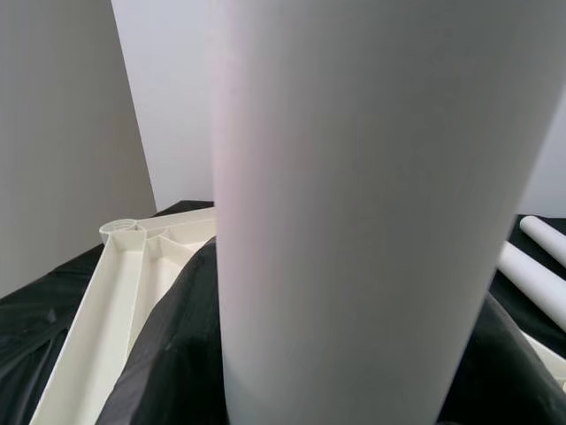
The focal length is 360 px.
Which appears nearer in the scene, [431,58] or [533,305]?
[431,58]

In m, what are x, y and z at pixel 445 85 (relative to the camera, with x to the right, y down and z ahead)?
(0.020, -0.015, 0.043)

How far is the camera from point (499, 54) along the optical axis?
0.140ft

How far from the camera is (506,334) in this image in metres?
0.06

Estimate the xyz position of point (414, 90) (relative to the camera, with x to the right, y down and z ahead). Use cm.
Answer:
(1.6, -1.4, 4.3)

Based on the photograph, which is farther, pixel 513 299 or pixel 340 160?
pixel 513 299

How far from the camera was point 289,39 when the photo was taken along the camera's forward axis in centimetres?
4.4

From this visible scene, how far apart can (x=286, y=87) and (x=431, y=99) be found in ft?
0.06

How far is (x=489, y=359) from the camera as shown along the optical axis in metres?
0.06

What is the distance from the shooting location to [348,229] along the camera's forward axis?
0.164 ft

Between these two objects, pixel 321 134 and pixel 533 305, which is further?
pixel 533 305

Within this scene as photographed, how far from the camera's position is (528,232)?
43.7 cm

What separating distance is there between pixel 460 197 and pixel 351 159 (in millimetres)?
16

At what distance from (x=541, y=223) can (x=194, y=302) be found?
493 millimetres

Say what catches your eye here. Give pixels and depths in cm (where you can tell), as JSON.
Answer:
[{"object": "white wall", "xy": [169, 105]}, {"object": "leg", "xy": [371, 212], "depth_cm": 4.9}]

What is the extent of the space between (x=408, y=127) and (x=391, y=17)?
0.50 inches

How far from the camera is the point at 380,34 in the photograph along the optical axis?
0.136ft

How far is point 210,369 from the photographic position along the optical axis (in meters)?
0.06
